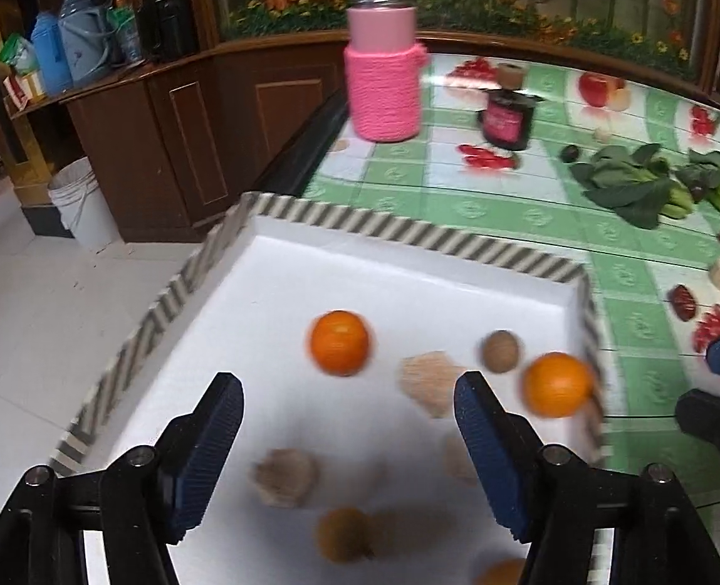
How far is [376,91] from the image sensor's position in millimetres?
343

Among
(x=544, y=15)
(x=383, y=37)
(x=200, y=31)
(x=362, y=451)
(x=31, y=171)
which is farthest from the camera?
(x=31, y=171)

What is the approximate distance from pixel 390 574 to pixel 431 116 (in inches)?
18.14

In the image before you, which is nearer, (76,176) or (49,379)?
(49,379)

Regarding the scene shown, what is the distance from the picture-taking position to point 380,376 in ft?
0.636

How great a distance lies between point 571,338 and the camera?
0.655ft

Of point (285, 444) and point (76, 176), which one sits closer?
point (285, 444)

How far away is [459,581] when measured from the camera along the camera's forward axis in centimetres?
12.4

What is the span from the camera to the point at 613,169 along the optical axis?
0.304 m

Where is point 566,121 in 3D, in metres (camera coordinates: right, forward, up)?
(0.278, 0.428, 0.224)

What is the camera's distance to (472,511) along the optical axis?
14.5 cm

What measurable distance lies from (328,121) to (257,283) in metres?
0.272

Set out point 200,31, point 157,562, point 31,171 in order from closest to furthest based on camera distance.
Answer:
point 157,562
point 200,31
point 31,171

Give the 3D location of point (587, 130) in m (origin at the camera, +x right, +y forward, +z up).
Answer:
(0.305, 0.417, 0.211)

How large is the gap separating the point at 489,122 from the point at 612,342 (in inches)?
10.65

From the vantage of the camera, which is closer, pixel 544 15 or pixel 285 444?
pixel 285 444

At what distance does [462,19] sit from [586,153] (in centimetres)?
89.2

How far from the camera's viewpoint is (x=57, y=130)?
127.1 cm

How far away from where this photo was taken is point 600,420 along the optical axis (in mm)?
142

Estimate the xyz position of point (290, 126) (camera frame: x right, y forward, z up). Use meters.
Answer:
(-0.237, 1.228, 0.570)

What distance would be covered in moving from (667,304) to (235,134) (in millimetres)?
1381

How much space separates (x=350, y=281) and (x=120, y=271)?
149.0cm

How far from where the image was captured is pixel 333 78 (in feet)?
3.549
